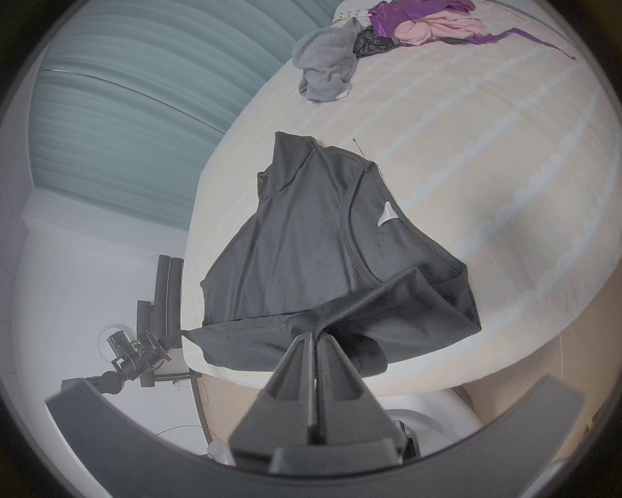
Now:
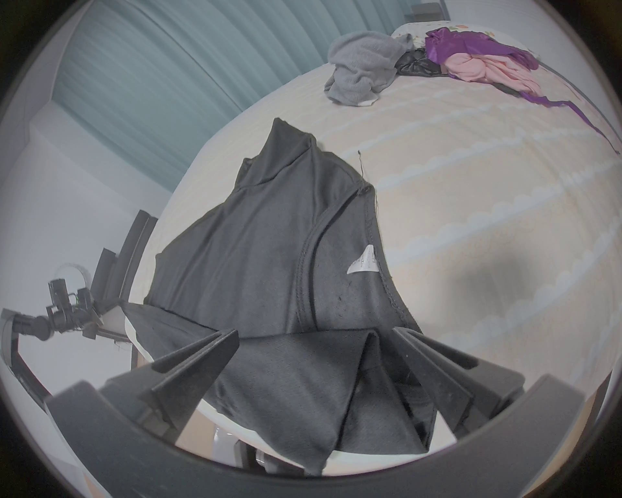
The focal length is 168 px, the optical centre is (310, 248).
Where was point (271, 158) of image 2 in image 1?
[284, 166]
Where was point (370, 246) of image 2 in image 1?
[387, 202]
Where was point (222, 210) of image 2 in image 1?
[257, 220]
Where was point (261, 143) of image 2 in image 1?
[268, 156]
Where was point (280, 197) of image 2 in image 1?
[305, 193]
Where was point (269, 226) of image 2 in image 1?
[305, 217]
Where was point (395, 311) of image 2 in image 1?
[419, 238]
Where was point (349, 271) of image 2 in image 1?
[379, 224]
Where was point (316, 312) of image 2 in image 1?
[366, 261]
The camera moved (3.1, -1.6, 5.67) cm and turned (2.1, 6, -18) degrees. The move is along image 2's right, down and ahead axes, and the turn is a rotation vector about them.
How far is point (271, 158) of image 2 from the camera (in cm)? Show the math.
Match in image 1: (284, 166)
Lens distortion: too large to triangulate
Estimated depth ≈ 23.5 cm
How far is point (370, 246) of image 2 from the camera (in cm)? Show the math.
Match in image 1: (387, 202)
Lens distortion: too large to triangulate
Estimated depth ≈ 12.5 cm
